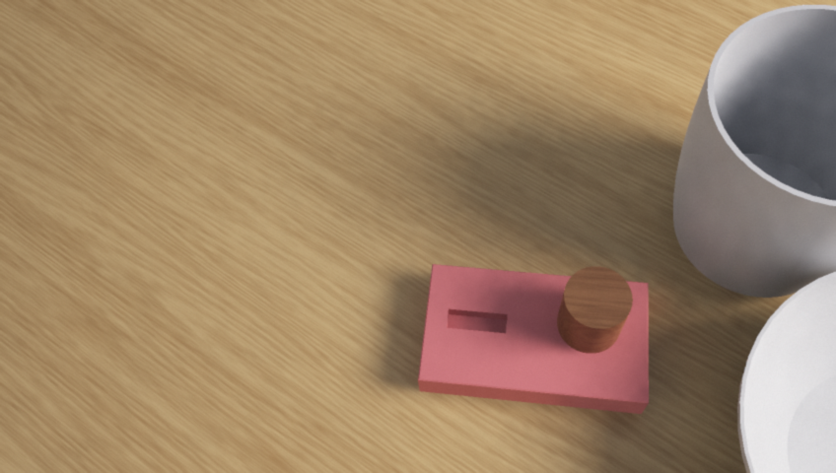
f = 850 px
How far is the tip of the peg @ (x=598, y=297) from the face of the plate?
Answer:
1.1 inches
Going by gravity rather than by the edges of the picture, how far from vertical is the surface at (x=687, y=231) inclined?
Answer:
9°
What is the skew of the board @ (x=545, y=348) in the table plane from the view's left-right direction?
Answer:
7°
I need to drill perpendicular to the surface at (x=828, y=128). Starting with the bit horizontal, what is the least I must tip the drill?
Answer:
6°
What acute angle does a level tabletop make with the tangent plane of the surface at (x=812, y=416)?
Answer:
0°
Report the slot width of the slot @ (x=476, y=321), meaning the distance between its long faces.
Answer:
0.3 inches
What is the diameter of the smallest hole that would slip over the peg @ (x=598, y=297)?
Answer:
1.0 inches
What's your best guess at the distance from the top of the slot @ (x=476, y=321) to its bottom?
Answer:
0.2 inches
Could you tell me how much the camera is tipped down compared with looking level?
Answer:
63°
